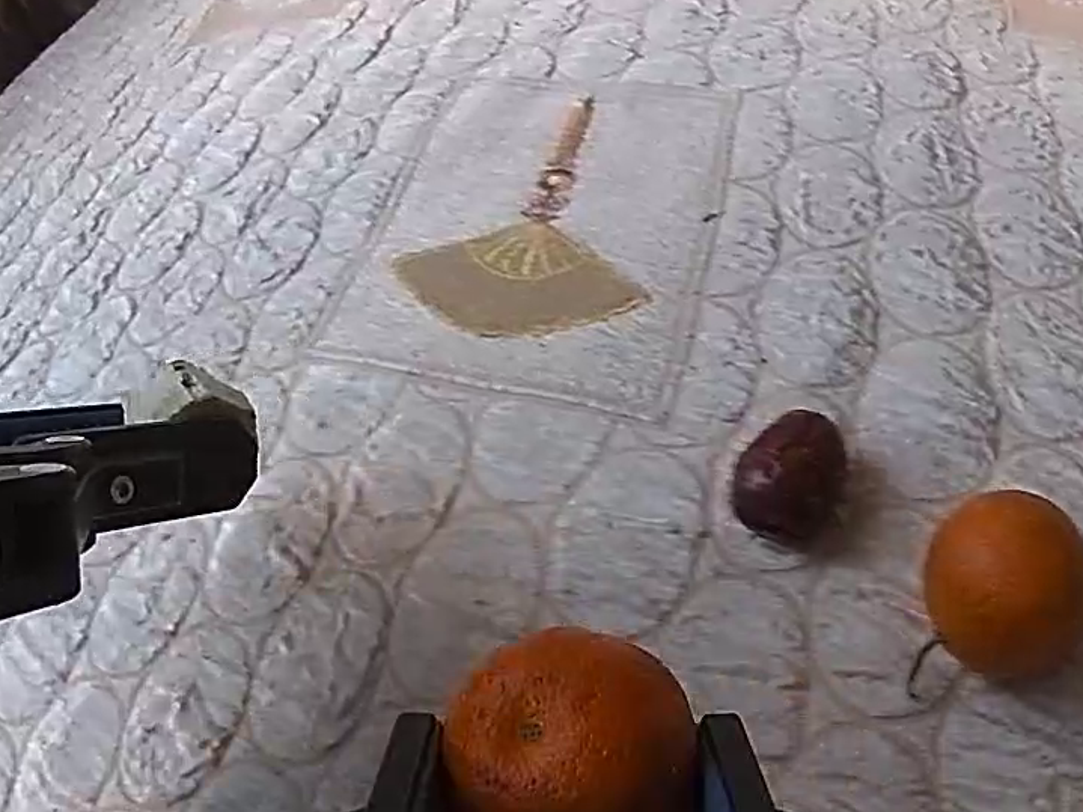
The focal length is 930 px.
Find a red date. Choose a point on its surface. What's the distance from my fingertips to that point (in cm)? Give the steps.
Where the fingertips would meet: pixel (556, 763), depth ≈ 12.9 cm
Red date: pixel (788, 472), depth ≈ 17.4 cm
Forward = object depth - fingertip depth = 17.4 - 12.9 = 4.5 cm
Right of the fingertips ≈ 4.5 cm
Down from the fingertips ≈ -4.3 cm
Distance = sqrt(forward^2 + right^2 + down^2) = sqrt(4.5^2 + 4.5^2 + (-4.3)^2) = 7.7 cm
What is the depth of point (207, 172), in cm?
32.1
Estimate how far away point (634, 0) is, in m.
0.320
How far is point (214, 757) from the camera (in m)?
0.189
